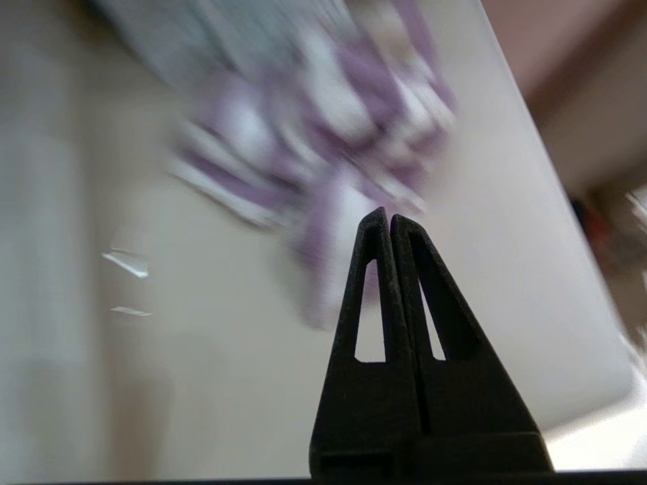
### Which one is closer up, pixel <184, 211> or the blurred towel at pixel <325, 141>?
The blurred towel at pixel <325, 141>.

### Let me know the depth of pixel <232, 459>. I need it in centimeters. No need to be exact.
Approximately 28 cm.

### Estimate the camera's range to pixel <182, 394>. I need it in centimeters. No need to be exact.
Approximately 29 cm.

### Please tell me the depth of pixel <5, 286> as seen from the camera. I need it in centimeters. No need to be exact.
Approximately 33 cm.

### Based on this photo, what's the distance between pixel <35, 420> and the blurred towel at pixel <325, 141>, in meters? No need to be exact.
Approximately 0.27 m.

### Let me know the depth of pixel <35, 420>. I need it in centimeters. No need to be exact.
Approximately 30 cm.

